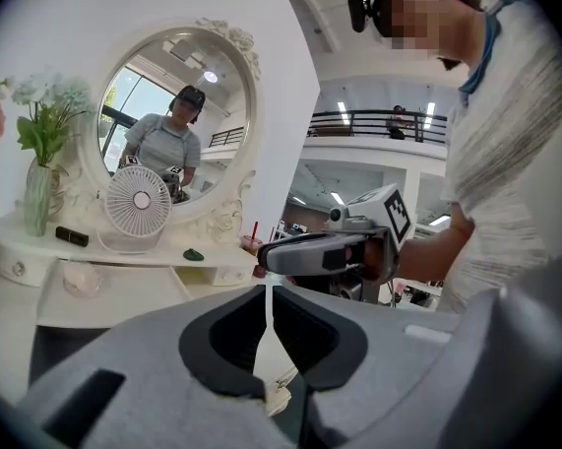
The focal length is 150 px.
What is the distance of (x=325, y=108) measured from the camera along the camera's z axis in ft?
12.890

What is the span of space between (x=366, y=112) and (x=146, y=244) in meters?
3.793

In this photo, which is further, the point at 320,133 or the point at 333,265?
the point at 320,133

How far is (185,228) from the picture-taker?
411mm

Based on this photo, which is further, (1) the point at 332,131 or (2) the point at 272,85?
(1) the point at 332,131

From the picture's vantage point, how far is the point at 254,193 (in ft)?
2.021

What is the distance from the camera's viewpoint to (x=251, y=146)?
0.502 m

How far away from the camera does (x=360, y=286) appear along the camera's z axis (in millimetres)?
159

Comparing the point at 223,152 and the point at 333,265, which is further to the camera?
the point at 223,152

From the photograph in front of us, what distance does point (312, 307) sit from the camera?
2.89 inches

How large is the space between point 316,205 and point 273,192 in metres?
4.400

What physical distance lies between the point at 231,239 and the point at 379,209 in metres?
0.515

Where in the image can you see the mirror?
[167, 122]

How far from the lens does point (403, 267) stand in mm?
180

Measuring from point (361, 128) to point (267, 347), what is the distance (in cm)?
363.7

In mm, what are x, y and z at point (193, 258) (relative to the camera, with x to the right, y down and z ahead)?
(-228, 92, 349)

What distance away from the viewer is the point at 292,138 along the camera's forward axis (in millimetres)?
740

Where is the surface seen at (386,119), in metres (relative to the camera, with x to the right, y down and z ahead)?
(2.157, -2.056, 2.248)
